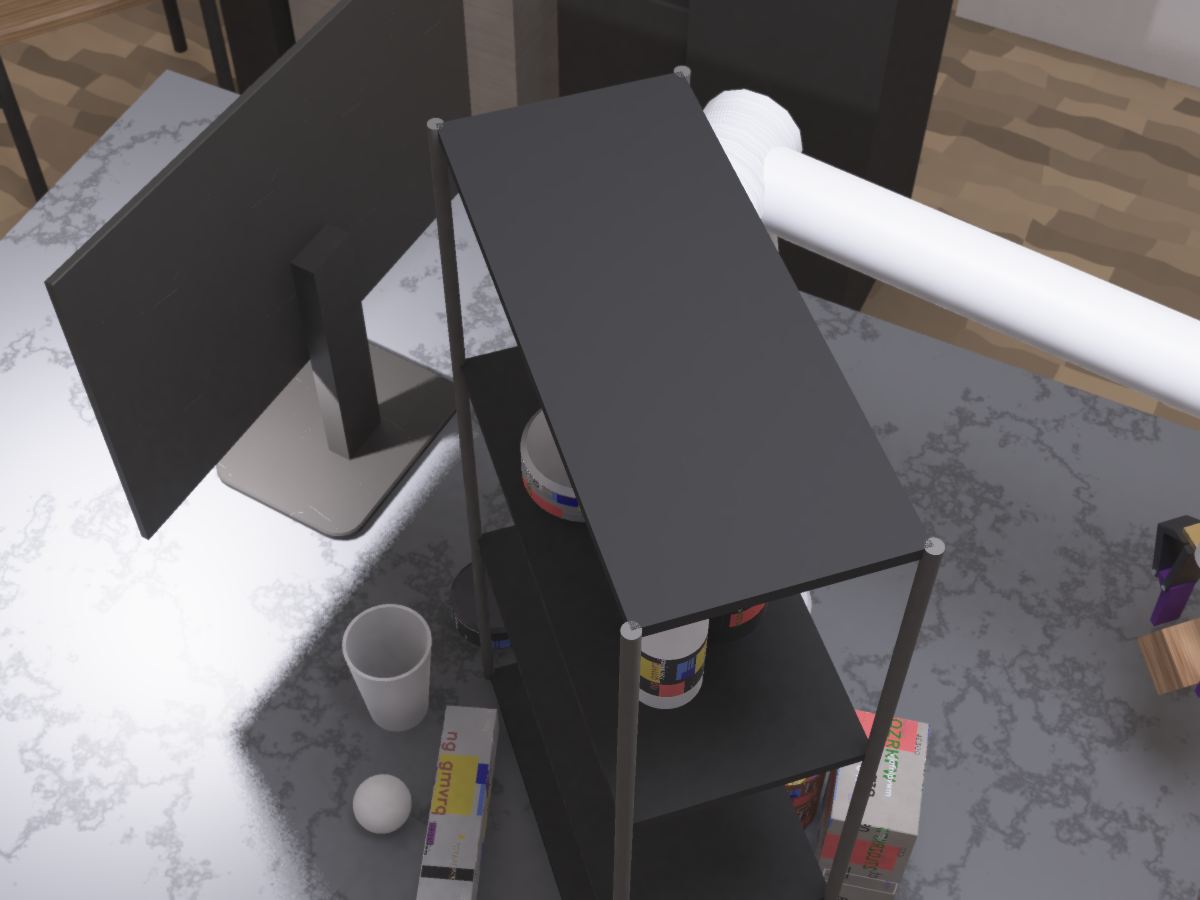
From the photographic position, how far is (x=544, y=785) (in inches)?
57.05

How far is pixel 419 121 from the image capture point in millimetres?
1555

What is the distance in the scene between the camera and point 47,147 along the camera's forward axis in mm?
3296

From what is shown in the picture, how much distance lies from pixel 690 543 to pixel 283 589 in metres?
0.841

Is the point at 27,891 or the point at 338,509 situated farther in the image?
the point at 338,509

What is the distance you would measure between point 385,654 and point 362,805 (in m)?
0.144

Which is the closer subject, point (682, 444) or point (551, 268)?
point (682, 444)

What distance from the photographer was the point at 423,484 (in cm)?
165.3

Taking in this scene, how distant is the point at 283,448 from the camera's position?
1666mm

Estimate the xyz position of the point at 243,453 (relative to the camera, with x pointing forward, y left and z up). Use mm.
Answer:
(1662, 354, -3)

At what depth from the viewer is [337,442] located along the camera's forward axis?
64.73 inches

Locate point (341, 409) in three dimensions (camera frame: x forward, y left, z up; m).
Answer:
(1.596, 0.247, 0.039)

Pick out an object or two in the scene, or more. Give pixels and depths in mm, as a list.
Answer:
- ball (382, 803): 1397 mm
- cup (388, 655): 1487 mm

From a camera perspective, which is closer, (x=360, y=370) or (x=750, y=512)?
(x=750, y=512)

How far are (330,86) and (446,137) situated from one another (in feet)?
1.455

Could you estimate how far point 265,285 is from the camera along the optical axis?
1.432 meters

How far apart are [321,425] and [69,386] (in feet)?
0.896

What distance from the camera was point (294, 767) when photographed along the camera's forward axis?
4.817ft
